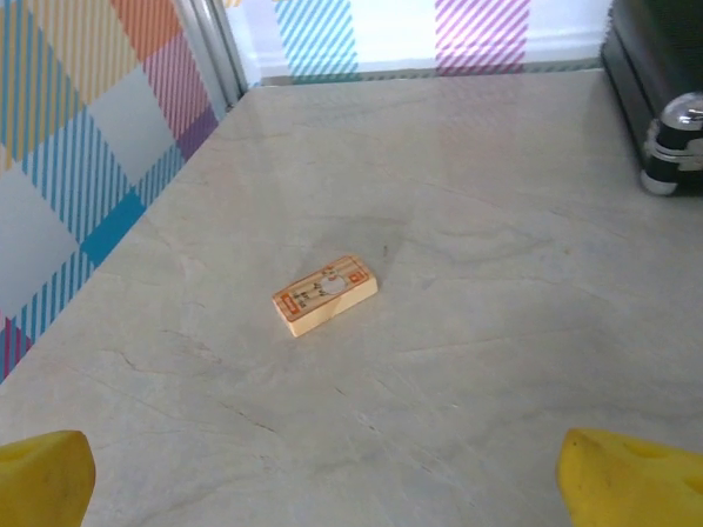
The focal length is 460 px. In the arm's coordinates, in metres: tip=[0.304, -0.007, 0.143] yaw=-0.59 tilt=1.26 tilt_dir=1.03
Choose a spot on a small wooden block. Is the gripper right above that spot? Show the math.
Small wooden block: at (323, 294)
Going straight down, the gripper lands: below the image
Offset right in the image ≈ -0.015 m
Offset up in the image ≈ 0.154 m
Image right, in the arm's axes = (cos(yaw), sin(yaw)) = (cos(-0.59), sin(-0.59)) = (0.831, -0.556)
Image up, in the arm's axes = (-sin(yaw), cos(yaw)) = (0.556, 0.831)
Move = offset right × image right + offset up × image up = -0.015 × (0.831, -0.556) + 0.154 × (0.556, 0.831) = (0.073, 0.136) m
New position = tip + move = (0.304, -0.007) + (0.073, 0.136) = (0.377, 0.129) m
Length of the move = √(0.073² + 0.136²) = 0.154 m
Lined up (within 0.02 m)? 0.154 ≥ 0.02, so no
